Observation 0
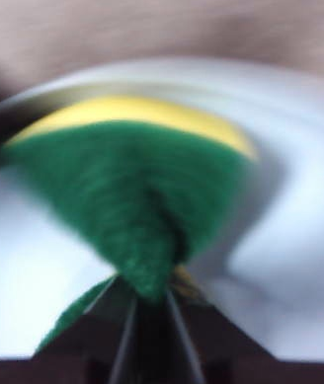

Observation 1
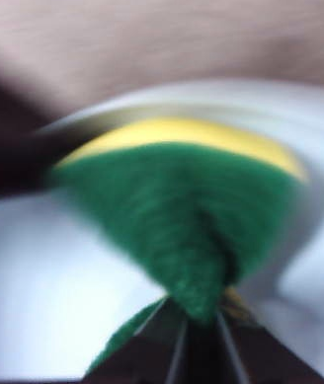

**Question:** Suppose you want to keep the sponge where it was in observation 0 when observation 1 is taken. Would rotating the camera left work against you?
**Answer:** Yes

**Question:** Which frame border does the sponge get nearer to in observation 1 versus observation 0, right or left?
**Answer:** Right

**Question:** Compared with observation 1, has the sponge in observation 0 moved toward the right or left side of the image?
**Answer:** Left

